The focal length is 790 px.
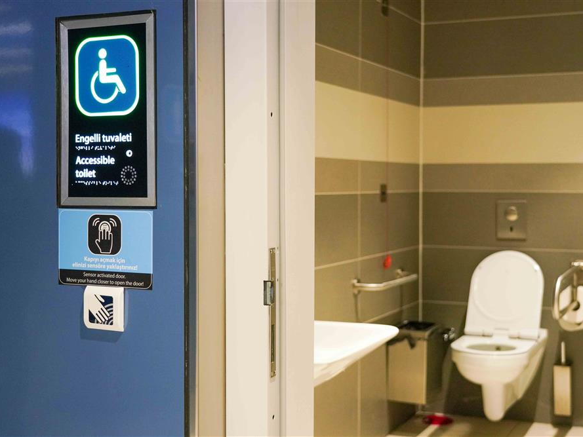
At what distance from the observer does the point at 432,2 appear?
447 centimetres

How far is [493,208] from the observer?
436 cm

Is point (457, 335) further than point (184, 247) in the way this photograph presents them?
Yes

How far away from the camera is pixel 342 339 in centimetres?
302

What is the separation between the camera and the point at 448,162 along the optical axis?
4460mm

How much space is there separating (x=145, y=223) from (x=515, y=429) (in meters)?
3.31

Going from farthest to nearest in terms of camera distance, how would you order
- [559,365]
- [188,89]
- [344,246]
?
1. [559,365]
2. [344,246]
3. [188,89]

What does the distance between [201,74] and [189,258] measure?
1.10ft

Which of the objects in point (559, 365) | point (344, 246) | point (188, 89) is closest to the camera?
point (188, 89)

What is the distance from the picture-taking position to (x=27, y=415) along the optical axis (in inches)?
64.6

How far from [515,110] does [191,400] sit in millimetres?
3306

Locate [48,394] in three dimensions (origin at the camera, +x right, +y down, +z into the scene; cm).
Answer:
(-49, 35, 160)

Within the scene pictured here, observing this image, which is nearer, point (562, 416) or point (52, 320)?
point (52, 320)

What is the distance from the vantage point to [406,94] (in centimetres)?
426

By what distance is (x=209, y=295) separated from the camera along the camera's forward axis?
1470 mm

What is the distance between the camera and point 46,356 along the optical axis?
1.60 m

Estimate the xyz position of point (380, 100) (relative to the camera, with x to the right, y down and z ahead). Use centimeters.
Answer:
(44, -58, 390)

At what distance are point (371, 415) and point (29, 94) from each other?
9.16 feet

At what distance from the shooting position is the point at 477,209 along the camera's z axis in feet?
14.4

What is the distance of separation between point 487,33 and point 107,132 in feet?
10.9

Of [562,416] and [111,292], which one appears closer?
[111,292]

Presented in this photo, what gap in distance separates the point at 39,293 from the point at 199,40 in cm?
60

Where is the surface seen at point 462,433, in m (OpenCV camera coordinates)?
(0.92, 1.15, 4.22)
